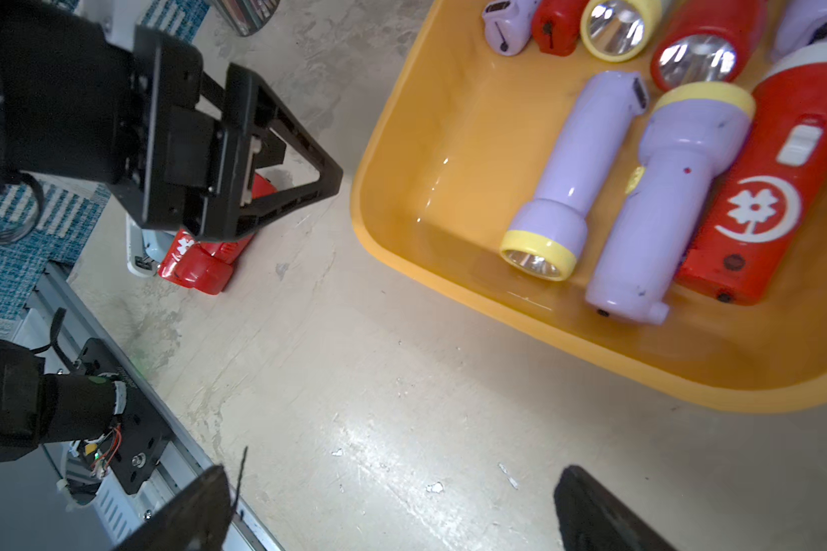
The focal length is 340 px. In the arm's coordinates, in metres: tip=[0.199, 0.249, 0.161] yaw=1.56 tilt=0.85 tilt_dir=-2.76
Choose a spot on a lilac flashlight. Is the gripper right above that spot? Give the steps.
Lilac flashlight: pixel (696, 132)
Where the gripper would land: (485, 446)
Gap right in the picture ≈ 0.130 m
Gap up in the picture ≈ 0.154 m
Picture right, in the arm's axes = (cos(yaw), sin(yaw)) = (cos(1.56), sin(1.56)) = (0.011, 1.000)
Picture up, in the arm's axes = (-sin(yaw), cos(yaw)) = (-1.000, 0.011)
Move = gap right × picture right + gap up × picture up = 0.130 × (0.011, 1.000) + 0.154 × (-1.000, 0.011) = (-0.153, 0.132) m
Target = tip + move = (0.199, 0.249) + (-0.153, 0.132) = (0.046, 0.381) m
Length of the move = √((-0.153)² + 0.132²) = 0.202 m
Lined up (within 0.02 m)? 0.202 ≥ 0.02, so no
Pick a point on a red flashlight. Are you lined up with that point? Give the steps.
Red flashlight: pixel (713, 32)
Where the gripper would land: (485, 446)
Gap right in the picture ≈ 0.147 m
Gap up in the picture ≈ 0.209 m
Picture right, in the arm's axes = (cos(yaw), sin(yaw)) = (cos(1.56), sin(1.56)) = (0.011, 1.000)
Picture up, in the arm's axes = (-sin(yaw), cos(yaw)) = (-1.000, 0.011)
Move = gap right × picture right + gap up × picture up = 0.147 × (0.011, 1.000) + 0.209 × (-1.000, 0.011) = (-0.207, 0.149) m
Target = tip + move = (0.199, 0.249) + (-0.207, 0.149) = (-0.008, 0.398) m
Length of the move = √((-0.207)² + 0.149²) = 0.255 m
Lined up (within 0.02 m)? 0.255 ≥ 0.02, so no
